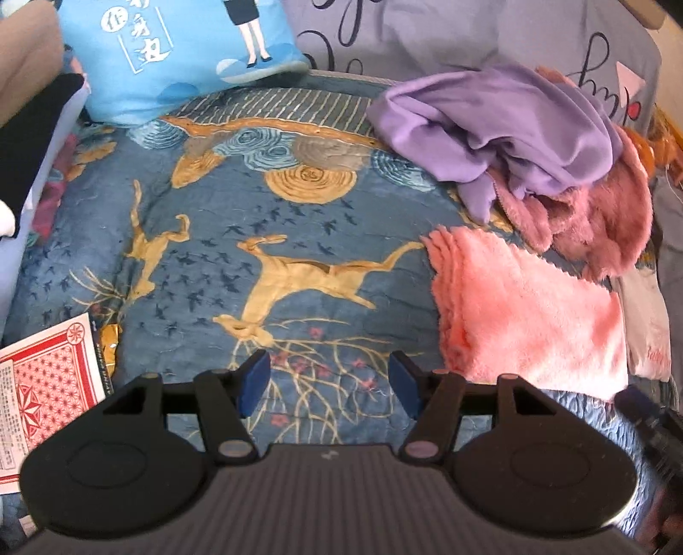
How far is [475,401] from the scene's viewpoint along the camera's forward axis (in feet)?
0.28

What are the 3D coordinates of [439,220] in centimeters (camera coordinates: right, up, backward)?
(11.9, 6.3, -32.2)

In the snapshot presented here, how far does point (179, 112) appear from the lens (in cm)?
38.2

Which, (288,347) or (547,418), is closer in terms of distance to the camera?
(547,418)

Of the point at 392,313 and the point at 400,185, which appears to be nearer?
the point at 392,313

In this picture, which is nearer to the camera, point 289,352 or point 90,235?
point 289,352

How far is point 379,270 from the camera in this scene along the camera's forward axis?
0.28 metres

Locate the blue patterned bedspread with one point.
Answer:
[256, 239]

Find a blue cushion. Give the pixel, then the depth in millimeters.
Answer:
(179,56), 291 millimeters

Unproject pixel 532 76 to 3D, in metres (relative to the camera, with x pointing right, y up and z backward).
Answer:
(0.292, 0.291, -0.313)

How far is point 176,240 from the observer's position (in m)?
0.28

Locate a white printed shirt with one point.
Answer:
[645, 329]

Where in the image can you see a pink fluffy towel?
(529, 316)

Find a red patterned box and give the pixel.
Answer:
[43, 384]

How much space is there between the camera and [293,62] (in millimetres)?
400

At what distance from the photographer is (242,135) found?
1.172 ft

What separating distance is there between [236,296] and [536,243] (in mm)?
343

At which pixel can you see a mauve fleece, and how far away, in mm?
(598, 218), 325 mm

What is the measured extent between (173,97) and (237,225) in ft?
0.77

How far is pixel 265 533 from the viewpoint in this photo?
0.04 metres

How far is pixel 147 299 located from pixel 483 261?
30.1cm

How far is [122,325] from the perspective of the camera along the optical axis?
0.768ft

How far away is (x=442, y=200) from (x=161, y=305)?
1.016ft
